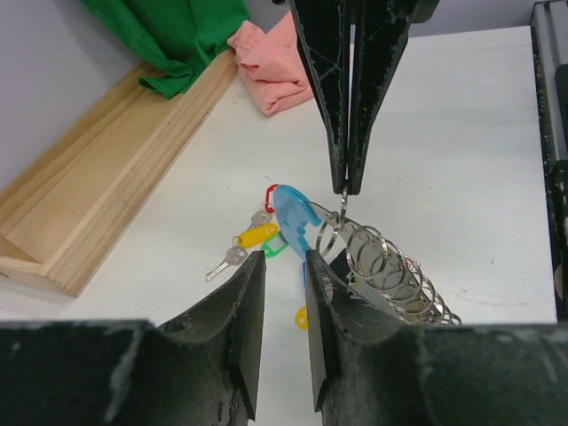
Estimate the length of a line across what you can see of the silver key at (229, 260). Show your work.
Real size ≈ 4.4 cm
Endpoints: (214, 277), (242, 248)
Size in pixels = √((242 - 214)² + (277 - 248)²) = 40 px
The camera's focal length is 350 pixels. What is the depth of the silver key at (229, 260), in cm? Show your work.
Distance = focal length × real size / size in pixels = 350 × 4.4 / 40 = 38.5 cm
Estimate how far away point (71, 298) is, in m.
0.410
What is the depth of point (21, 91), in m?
0.555
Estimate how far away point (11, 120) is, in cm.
54.6
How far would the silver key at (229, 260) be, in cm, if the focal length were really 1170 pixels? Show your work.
Distance = focal length × real size / size in pixels = 1170 × 4.4 / 40 = 128.7 cm
